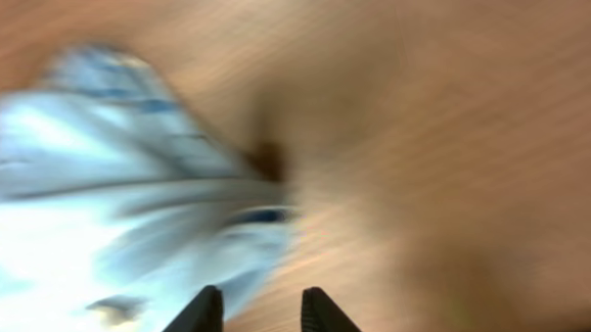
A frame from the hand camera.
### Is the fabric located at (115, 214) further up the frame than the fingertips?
Yes.

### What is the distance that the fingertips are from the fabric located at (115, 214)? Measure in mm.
Distance is 103 millimetres.

